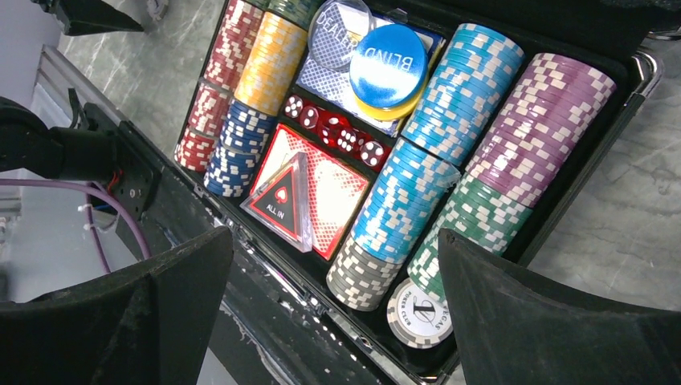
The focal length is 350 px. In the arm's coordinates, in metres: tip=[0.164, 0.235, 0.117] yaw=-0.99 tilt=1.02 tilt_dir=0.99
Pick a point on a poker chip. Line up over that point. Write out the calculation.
Poker chip: at (419, 318)
Where the gripper would land: (394, 225)
Offset right in the image ~ 0.010 m
Offset up in the image ~ -0.057 m
Image right, in the arm's axes = (cos(yaw), sin(yaw)) = (cos(-0.99), sin(-0.99)) = (0.549, -0.836)
Image up, in the arm's axes = (-sin(yaw), cos(yaw)) = (0.836, 0.549)
Move = offset right * image right + offset up * image up = 0.010 * (0.549, -0.836) + (-0.057) * (0.836, 0.549) = (-0.042, -0.040) m
Goal = tip + move = (0.164, 0.235) + (-0.042, -0.040) = (0.122, 0.195) m
Distance to move = sqrt((-0.042)**2 + (-0.040)**2) = 0.058 m
Lined up already (within 0.02 m)? 0.058 >= 0.02, so no
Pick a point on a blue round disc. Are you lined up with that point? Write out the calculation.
Blue round disc: at (389, 64)
Where the gripper would land: (394, 225)
Offset right in the image ~ -0.005 m
Offset up in the image ~ 0.096 m
Image right, in the arm's axes = (cos(yaw), sin(yaw)) = (cos(-0.99), sin(-0.99)) = (0.549, -0.836)
Image up, in the arm's axes = (-sin(yaw), cos(yaw)) = (0.836, 0.549)
Move = offset right * image right + offset up * image up = -0.005 * (0.549, -0.836) + 0.096 * (0.836, 0.549) = (0.078, 0.057) m
Goal = tip + move = (0.164, 0.235) + (0.078, 0.057) = (0.242, 0.292) m
Distance to move = sqrt(0.078**2 + 0.057**2) = 0.097 m
Lined up (within 0.02 m)? 0.097 >= 0.02, so no
